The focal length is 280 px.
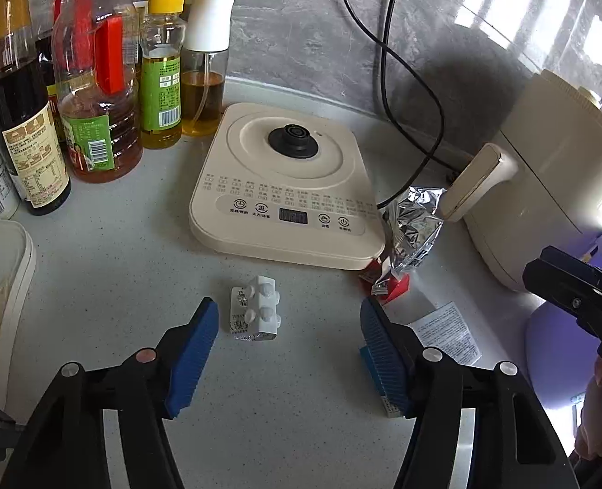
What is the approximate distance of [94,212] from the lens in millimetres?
203

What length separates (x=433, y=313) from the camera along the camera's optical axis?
217 millimetres

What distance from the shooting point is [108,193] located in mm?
219

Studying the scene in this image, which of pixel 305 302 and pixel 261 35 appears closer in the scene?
pixel 305 302

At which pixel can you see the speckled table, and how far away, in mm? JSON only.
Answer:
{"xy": [288, 439], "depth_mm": 151}

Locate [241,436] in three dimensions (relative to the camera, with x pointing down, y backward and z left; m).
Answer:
(0.123, -0.144, 0.036)

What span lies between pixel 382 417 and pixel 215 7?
38.8cm

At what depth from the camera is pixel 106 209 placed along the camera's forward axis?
0.685 feet

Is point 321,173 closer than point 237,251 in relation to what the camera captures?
No

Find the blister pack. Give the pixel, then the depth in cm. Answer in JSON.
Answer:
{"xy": [254, 314], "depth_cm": 17.7}

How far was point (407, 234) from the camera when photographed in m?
0.229

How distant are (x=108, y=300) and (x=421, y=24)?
17.40 inches

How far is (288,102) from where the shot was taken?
1.107 feet

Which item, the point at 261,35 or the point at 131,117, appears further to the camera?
the point at 261,35

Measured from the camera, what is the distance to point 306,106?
0.342m

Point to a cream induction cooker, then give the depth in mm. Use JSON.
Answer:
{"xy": [288, 185], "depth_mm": 251}

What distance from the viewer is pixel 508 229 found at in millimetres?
266

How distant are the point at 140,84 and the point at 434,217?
304 mm

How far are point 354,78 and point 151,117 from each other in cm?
25.8

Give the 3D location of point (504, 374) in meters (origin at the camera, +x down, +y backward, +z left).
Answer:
(0.039, -0.059, -0.061)
